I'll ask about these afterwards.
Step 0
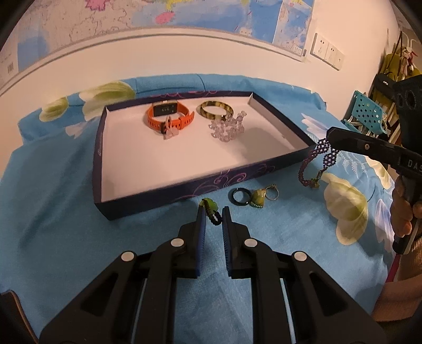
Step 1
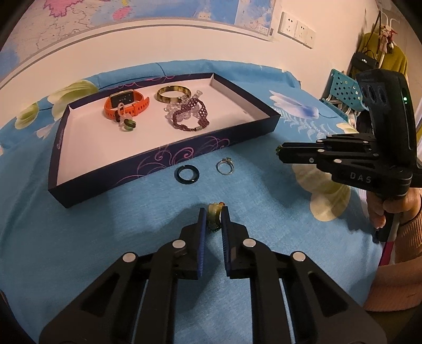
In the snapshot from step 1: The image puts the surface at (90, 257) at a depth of 89 millimetres.
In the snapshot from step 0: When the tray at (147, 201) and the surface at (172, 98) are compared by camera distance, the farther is the surface at (172, 98).
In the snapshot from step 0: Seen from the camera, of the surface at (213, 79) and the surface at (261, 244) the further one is the surface at (213, 79).
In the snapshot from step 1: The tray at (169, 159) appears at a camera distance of 153 millimetres.
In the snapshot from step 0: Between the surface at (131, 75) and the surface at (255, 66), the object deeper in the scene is the surface at (255, 66).
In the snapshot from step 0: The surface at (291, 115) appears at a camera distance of 345 millimetres.
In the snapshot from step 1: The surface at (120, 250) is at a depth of 101 millimetres.
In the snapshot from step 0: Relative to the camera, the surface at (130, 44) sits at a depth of 213 millimetres.
